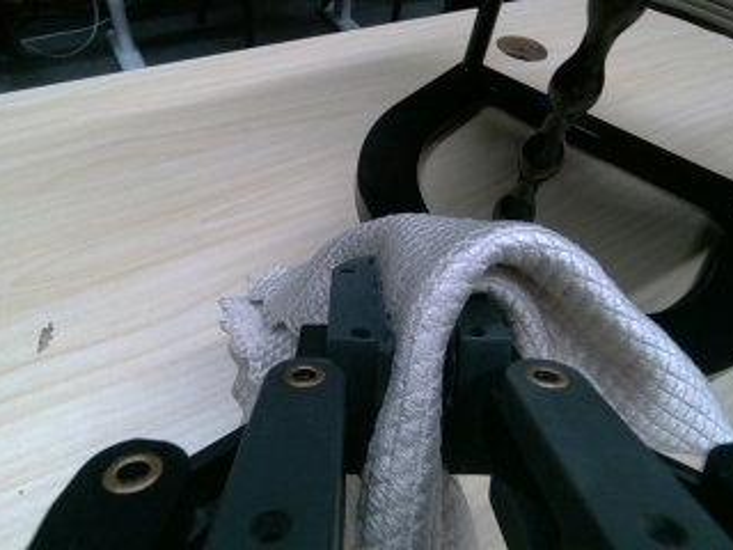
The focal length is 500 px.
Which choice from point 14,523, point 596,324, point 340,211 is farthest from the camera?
point 340,211

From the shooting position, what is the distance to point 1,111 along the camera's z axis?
0.33 meters

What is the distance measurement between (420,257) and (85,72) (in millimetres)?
1658

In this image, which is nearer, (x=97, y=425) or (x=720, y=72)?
(x=97, y=425)

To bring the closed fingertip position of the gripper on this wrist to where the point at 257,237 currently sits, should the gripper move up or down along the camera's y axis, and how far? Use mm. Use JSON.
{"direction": "up", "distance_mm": 29}

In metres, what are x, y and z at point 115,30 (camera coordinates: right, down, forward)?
(-0.727, -0.707, 1.410)

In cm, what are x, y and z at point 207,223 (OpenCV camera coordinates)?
(-9.3, -3.0, 28.7)

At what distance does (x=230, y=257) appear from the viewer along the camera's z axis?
0.27m

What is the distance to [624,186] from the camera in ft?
1.17

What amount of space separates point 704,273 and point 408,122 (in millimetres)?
212

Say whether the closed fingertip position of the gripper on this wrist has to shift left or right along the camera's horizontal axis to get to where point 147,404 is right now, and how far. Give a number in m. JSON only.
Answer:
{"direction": "left", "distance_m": 0.103}

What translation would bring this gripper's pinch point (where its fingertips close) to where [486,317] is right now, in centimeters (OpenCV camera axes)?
(1.5, 0.0, -2.5)

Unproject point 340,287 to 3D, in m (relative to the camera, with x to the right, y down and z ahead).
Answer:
(-0.005, 0.003, 0.101)

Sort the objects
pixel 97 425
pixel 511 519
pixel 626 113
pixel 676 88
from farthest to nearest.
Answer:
pixel 676 88 → pixel 626 113 → pixel 97 425 → pixel 511 519

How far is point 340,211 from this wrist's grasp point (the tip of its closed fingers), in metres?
0.20

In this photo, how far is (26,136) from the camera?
31.7cm

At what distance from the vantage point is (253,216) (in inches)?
11.61

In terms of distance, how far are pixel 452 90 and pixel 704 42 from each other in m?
0.34

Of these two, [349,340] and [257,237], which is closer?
[349,340]

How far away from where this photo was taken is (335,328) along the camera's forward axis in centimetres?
8.5

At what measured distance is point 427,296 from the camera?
0.09 metres

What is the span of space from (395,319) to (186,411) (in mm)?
160

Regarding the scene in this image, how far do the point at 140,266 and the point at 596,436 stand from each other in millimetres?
251

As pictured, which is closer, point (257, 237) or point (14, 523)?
point (14, 523)

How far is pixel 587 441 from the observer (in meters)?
0.06

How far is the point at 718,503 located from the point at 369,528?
0.04 metres

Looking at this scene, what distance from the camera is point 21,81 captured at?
1352 millimetres
